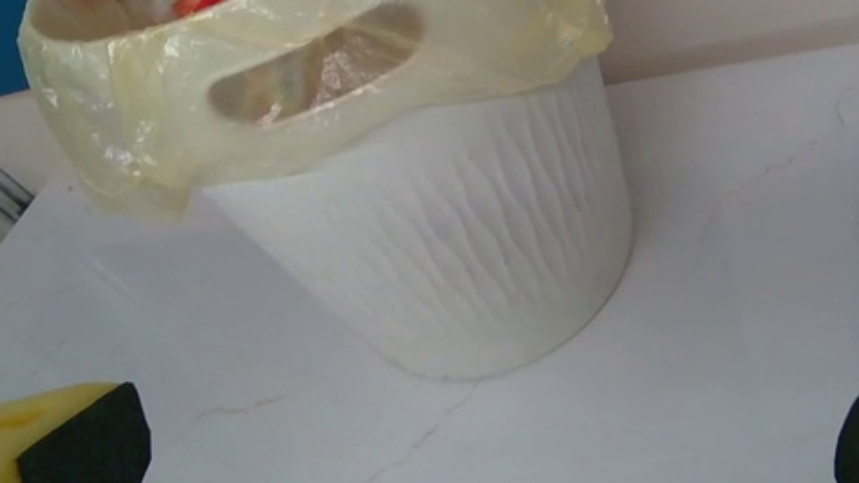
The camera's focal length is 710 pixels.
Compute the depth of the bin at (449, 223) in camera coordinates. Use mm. 341 millimeters.
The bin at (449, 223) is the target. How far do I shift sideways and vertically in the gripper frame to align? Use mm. Left by 19 millimeters and down by 105 millimeters.
